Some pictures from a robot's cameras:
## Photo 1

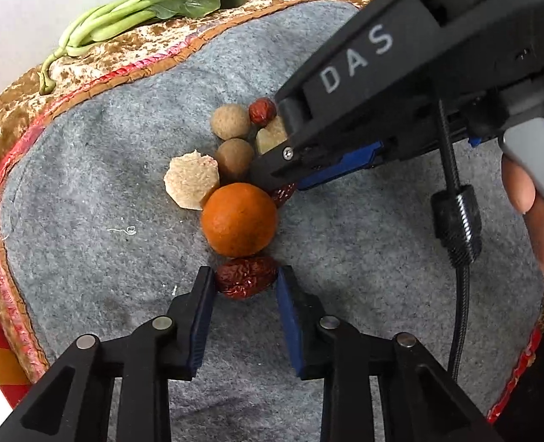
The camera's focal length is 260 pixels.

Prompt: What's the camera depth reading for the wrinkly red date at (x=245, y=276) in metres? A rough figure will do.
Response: approximately 0.11m

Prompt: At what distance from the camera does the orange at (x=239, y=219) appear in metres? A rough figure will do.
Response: approximately 0.11m

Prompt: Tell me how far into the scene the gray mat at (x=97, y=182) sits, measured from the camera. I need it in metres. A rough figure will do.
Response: approximately 0.12m

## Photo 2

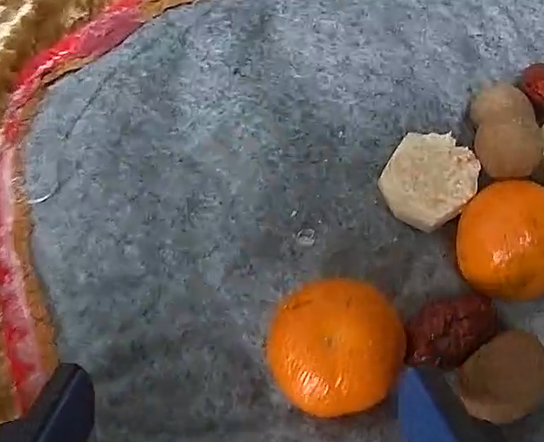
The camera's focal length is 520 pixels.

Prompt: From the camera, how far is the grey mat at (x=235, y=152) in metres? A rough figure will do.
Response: approximately 0.16m

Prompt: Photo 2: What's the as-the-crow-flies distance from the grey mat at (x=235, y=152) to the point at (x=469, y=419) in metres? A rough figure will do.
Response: approximately 0.11m

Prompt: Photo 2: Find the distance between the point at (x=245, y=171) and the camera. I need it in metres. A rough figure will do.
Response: approximately 0.16m

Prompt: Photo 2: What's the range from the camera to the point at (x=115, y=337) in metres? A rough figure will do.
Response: approximately 0.14m

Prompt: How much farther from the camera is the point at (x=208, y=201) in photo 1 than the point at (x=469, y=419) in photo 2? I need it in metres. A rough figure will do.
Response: 0.03m

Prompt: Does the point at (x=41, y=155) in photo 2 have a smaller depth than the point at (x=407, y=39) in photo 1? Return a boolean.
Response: false

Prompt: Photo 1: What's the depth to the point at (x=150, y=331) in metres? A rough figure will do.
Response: approximately 0.07m

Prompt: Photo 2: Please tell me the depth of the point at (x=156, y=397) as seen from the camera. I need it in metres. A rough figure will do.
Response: approximately 0.14m

